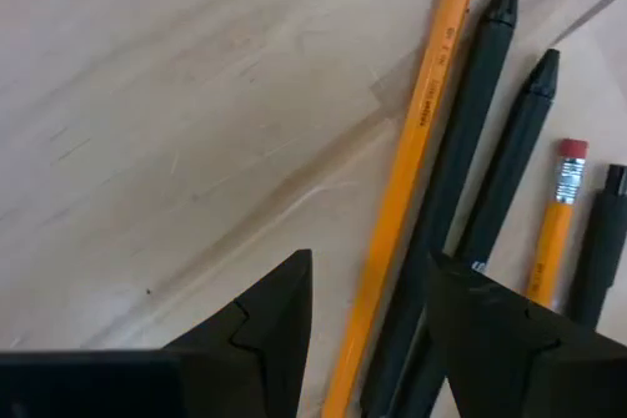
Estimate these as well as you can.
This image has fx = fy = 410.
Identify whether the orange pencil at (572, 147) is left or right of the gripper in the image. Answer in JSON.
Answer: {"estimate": "right"}
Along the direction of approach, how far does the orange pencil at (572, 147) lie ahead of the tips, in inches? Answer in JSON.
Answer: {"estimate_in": 0.8}
